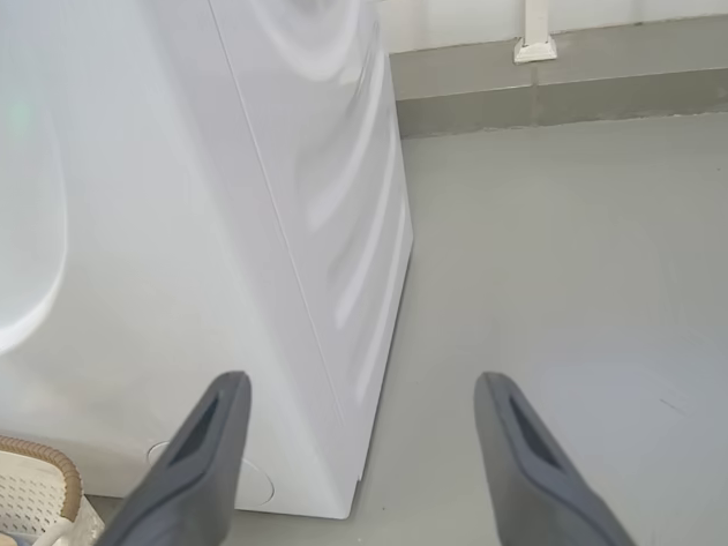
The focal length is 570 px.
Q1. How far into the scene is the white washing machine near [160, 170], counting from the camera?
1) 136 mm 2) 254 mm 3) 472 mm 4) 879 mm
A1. 2

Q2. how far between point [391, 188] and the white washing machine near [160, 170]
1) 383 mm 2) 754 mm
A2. 1

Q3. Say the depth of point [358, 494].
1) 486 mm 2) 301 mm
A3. 1

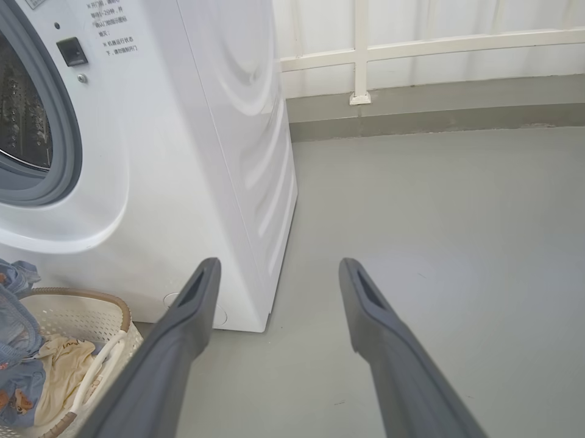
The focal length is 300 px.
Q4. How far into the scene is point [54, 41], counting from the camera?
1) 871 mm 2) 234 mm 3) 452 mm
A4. 2

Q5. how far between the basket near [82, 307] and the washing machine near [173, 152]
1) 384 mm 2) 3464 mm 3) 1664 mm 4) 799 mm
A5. 1

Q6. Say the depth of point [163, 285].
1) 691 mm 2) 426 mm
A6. 2

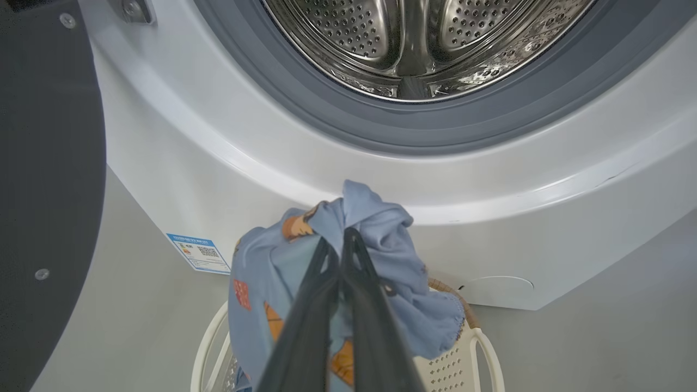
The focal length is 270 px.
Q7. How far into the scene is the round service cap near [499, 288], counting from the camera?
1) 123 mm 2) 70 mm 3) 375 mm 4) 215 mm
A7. 3

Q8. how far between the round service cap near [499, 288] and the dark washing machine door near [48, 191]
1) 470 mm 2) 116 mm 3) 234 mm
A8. 1

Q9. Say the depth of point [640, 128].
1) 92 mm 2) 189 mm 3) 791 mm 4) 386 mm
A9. 2

